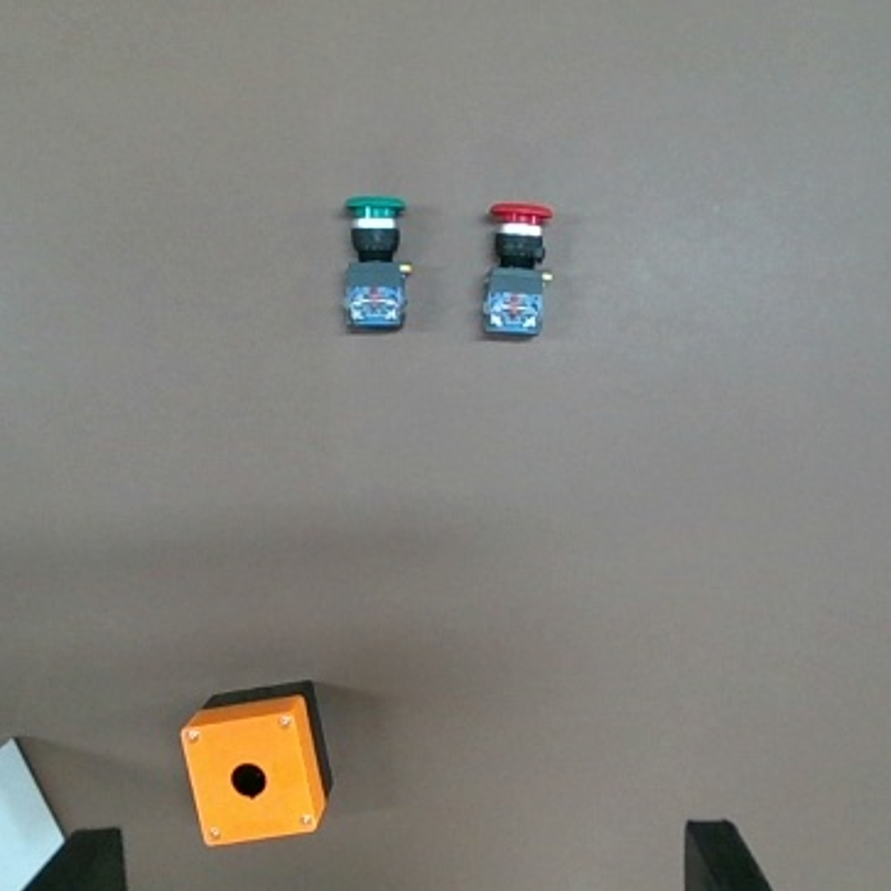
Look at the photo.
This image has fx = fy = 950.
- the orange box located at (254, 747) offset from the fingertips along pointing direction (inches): 16
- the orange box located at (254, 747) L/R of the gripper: left
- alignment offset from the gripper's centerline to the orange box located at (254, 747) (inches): 5 left, 6 down
